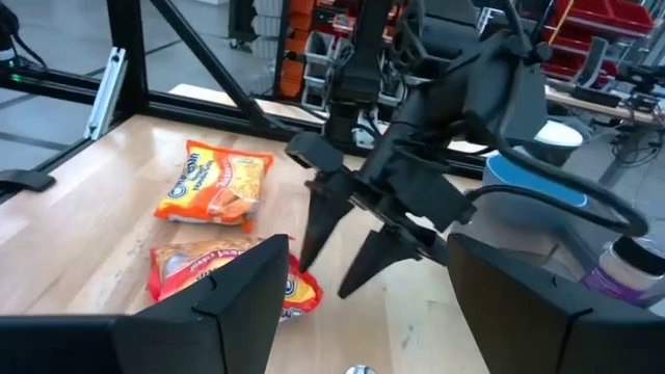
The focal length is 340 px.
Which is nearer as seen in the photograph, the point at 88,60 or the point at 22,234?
the point at 22,234

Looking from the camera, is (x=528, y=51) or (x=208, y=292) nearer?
(x=208, y=292)

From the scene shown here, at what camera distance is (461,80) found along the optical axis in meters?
0.236

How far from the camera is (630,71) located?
2.718 meters

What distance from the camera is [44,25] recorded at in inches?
127.45

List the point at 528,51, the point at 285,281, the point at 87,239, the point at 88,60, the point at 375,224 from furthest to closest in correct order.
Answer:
1. the point at 88,60
2. the point at 375,224
3. the point at 87,239
4. the point at 528,51
5. the point at 285,281

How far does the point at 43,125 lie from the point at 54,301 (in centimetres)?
35.3

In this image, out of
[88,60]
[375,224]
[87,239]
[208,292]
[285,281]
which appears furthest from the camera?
[88,60]

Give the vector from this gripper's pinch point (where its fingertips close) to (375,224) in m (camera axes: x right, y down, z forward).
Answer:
(0.045, 0.031, 0.347)

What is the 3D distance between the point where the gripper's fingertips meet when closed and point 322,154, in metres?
0.154

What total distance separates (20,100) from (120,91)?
0.537ft

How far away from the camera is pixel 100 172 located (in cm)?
43.0

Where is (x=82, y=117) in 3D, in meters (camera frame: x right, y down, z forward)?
(-0.410, -0.115, 0.539)

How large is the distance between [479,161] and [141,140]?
607mm

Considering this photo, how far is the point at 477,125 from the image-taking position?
0.222 metres

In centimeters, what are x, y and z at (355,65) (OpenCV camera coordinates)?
(3.3, -19.1, 52.2)

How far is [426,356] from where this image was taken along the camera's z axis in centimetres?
30.5

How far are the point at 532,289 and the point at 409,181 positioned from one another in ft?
0.613

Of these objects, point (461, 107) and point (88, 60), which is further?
point (88, 60)

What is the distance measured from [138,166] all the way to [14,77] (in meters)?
0.342

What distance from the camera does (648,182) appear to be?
3.188 m

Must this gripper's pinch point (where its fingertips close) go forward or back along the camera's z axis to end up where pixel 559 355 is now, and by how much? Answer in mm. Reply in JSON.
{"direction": "back", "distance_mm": 49}

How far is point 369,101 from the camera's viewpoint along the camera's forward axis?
56.2 cm

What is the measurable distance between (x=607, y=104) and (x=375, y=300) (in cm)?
244.6

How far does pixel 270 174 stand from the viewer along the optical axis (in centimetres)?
51.0

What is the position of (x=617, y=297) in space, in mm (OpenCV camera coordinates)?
(290, 112, 339)

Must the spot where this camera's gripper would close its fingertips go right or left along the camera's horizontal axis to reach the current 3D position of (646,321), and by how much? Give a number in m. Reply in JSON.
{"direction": "right", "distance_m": 0.038}
